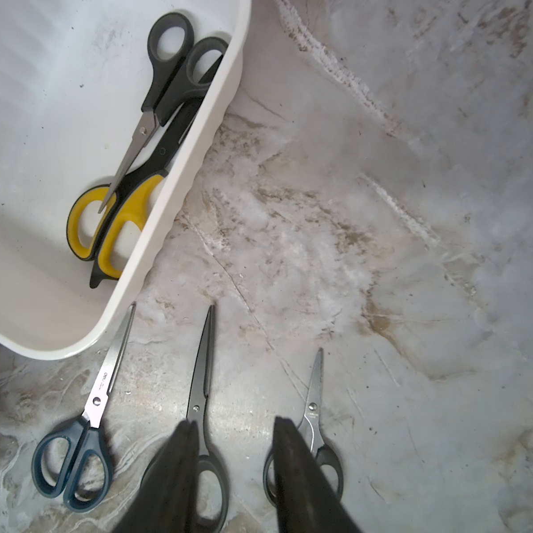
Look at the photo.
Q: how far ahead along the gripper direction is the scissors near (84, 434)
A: about 0.098m
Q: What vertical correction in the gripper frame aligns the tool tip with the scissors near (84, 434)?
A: 0.138m down
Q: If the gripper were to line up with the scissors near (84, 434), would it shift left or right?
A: left
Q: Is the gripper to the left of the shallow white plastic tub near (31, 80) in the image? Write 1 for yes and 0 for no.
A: 0
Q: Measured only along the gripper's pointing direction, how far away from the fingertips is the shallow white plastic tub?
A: about 0.193m
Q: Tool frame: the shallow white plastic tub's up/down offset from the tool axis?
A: 0.103m up
